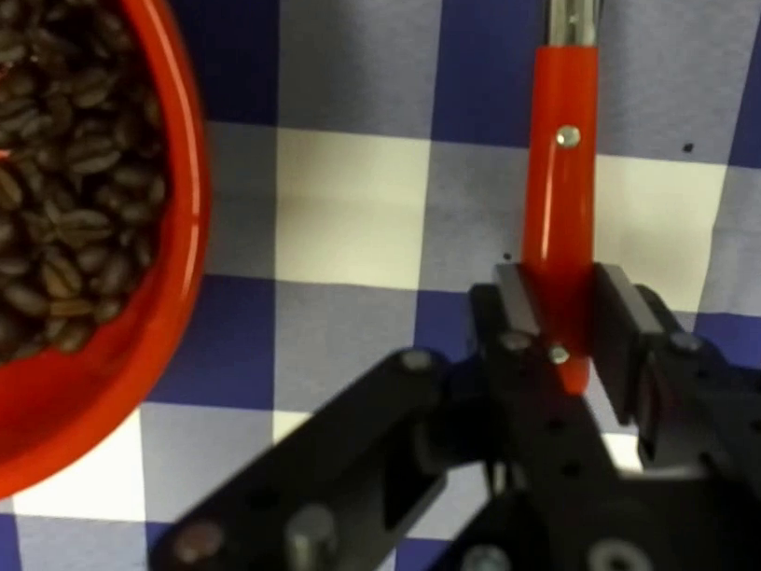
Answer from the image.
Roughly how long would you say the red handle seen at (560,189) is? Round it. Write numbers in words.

seven centimetres

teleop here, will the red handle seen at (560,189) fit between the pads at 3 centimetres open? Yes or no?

yes

